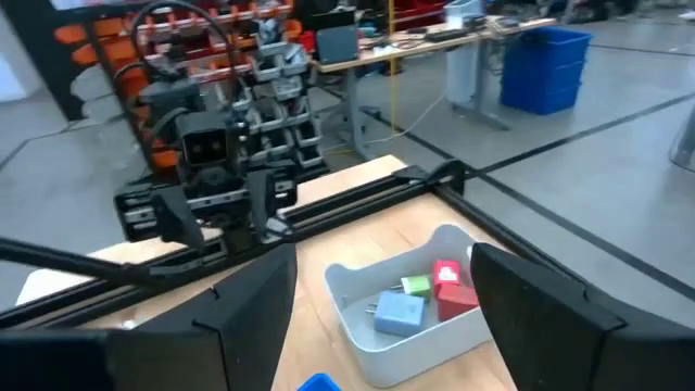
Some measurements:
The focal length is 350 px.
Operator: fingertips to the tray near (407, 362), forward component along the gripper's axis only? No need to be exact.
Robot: I'd say 18 centimetres.
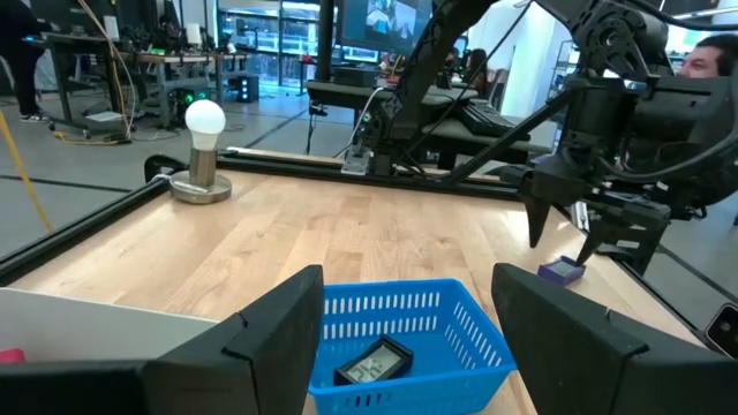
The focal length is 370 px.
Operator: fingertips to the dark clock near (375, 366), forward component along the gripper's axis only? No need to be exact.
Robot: I'd say 15 centimetres.
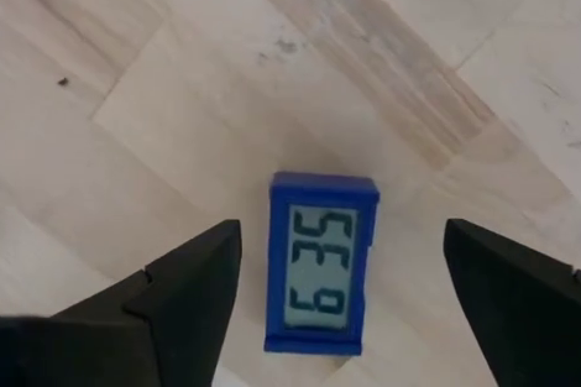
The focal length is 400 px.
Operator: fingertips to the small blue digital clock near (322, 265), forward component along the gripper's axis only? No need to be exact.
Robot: I'd say 2 centimetres.
